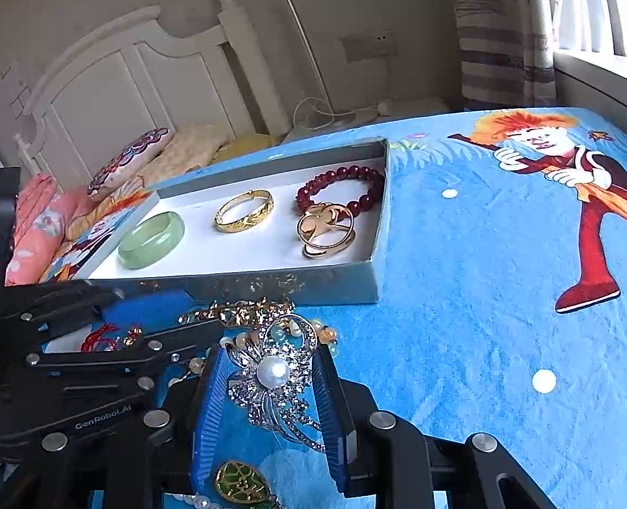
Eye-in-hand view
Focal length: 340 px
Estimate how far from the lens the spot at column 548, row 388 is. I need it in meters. Approximately 0.119m
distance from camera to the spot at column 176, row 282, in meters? Approximately 0.221m
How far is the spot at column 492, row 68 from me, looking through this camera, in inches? Approximately 24.2in
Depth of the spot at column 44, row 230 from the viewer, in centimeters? Approximately 93.6cm
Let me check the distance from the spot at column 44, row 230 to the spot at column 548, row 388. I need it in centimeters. Approximately 135.1cm
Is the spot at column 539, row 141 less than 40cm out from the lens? Yep
